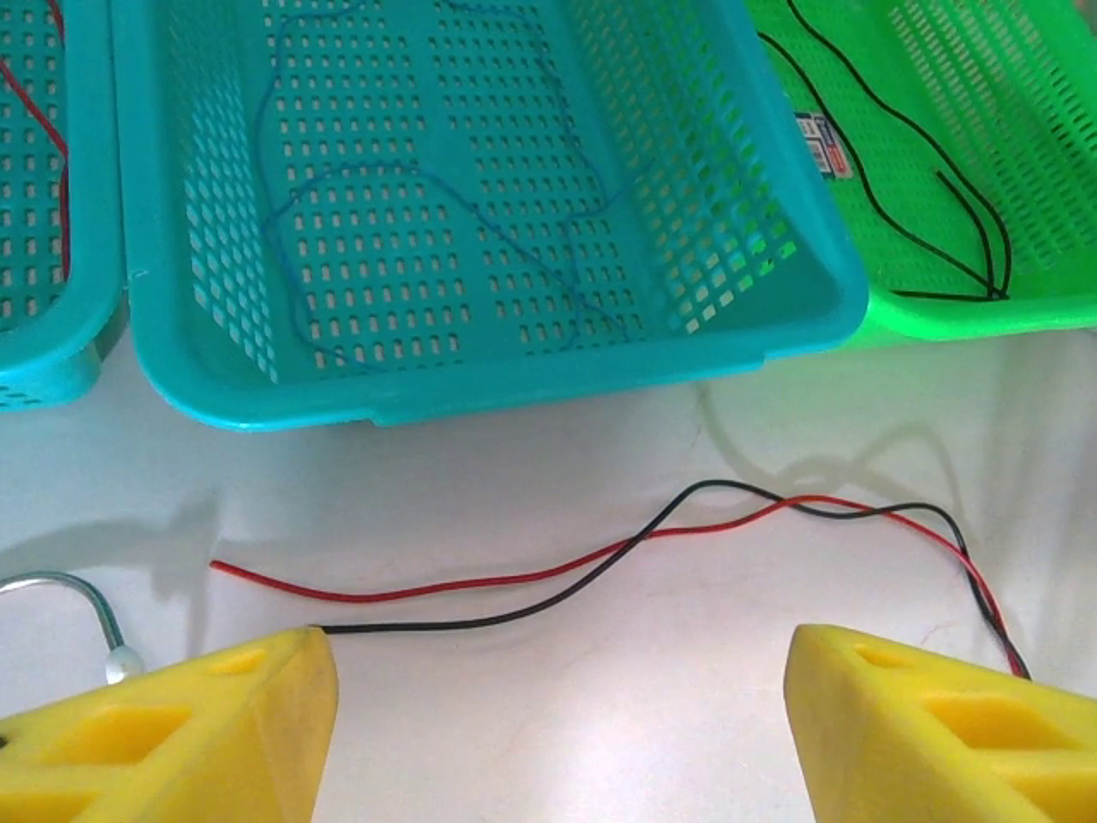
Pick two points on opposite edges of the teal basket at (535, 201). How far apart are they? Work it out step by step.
Actual span ≈ 26.0 cm
Edge pixels: (126, 217), (824, 187)
Span in pixels = sqrt((824 - 126)^2 + (217 - 187)^2) = 699 px
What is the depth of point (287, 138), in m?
0.345
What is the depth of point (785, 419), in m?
0.367
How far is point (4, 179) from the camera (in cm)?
30.1
